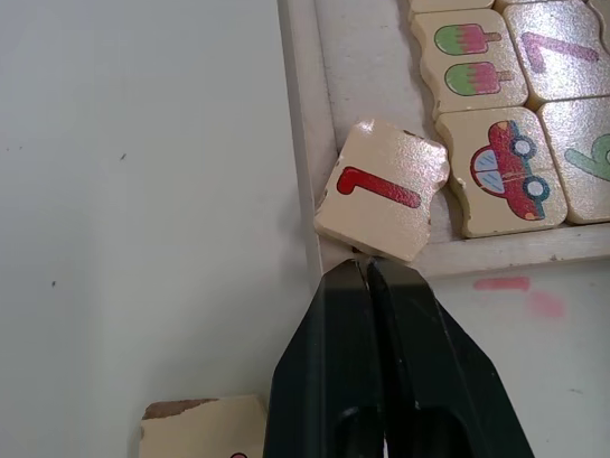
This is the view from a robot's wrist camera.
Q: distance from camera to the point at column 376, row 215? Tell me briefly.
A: Somewhere near 4.3 inches.
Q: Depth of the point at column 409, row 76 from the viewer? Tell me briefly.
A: About 5.0 inches from the camera.
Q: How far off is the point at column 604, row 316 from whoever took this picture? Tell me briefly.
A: Around 4.2 inches.
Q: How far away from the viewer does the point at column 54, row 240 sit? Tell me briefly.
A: I'd say 4.5 inches.
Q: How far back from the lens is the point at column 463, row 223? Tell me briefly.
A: About 4.4 inches.
